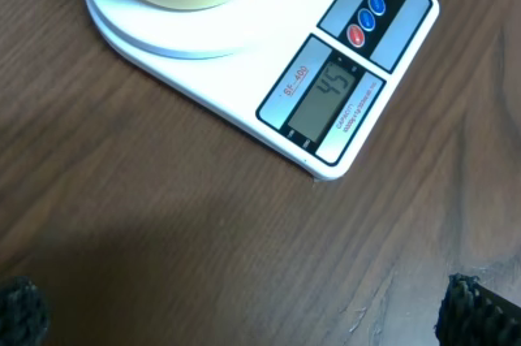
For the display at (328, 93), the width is 2 cm.
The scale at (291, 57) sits 25 cm from the camera.
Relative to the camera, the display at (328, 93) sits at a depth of 25 cm.
